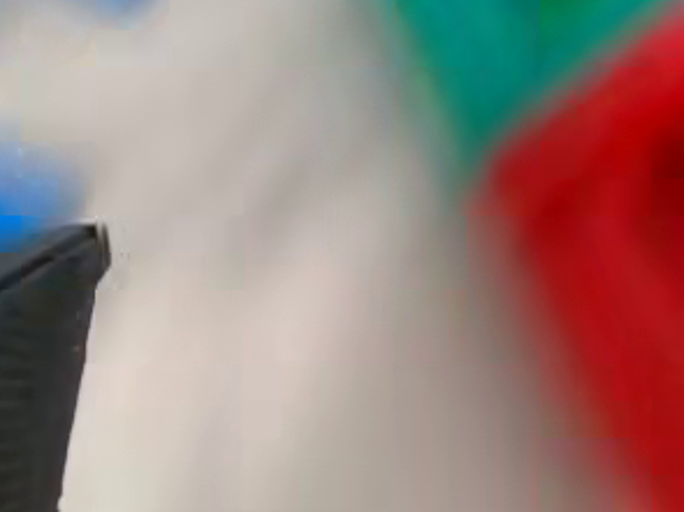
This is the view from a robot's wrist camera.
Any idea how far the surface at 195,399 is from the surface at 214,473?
0.6 inches
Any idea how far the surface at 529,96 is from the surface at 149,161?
3.6 inches
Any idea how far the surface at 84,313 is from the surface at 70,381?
0.3 inches
